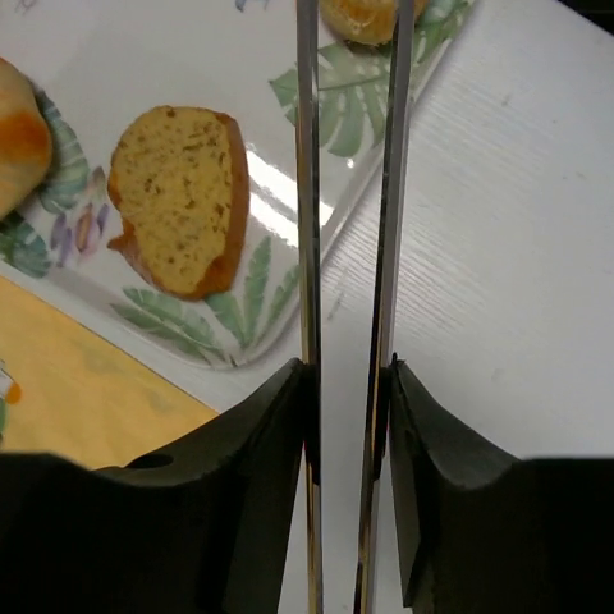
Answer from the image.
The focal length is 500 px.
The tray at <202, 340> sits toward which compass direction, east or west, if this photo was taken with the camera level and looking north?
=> west
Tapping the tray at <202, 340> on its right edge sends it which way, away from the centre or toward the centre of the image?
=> away from the centre
